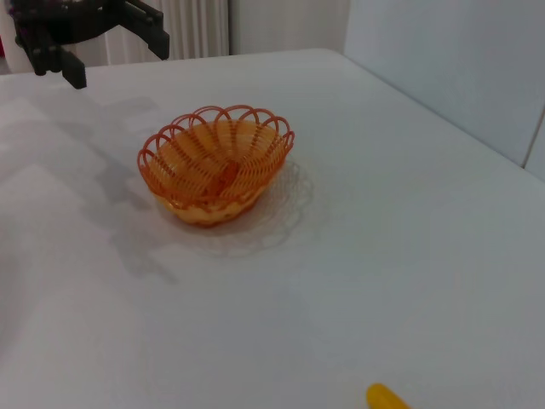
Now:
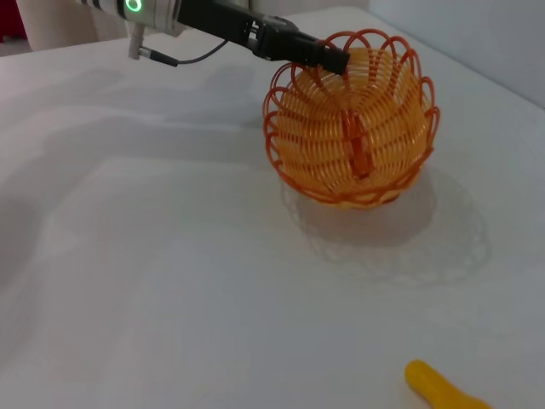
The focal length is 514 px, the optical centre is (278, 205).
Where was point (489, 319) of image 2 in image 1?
[444, 349]
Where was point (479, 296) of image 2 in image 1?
[436, 327]
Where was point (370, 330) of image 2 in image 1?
[336, 355]
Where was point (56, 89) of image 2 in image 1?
[39, 112]
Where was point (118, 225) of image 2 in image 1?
[98, 248]
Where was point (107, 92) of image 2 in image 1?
[90, 118]
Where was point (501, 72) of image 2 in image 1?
[462, 120]
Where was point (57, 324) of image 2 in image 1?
[36, 342]
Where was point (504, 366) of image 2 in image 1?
[456, 392]
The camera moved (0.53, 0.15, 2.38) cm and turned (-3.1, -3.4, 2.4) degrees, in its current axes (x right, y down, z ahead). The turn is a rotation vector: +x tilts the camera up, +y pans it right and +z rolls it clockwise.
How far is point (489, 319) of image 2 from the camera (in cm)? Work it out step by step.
Same point in image 1: (444, 349)
Lens distortion: small
Corrected for the turn = (444, 349) rotated by (3.1, 3.4, -2.4) degrees = (481, 314)
Parallax in x = 481 − 489 = -8 px, too small to triangulate
Depth by eye ≈ 31.0 cm
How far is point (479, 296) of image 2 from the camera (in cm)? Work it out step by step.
Same point in image 1: (436, 327)
Lens distortion: small
Corrected for the turn = (436, 327) rotated by (3.1, 3.4, -2.4) degrees = (473, 293)
Parallax in x = 473 − 479 = -6 px, too small to triangulate
Depth by eye ≈ 32.4 cm
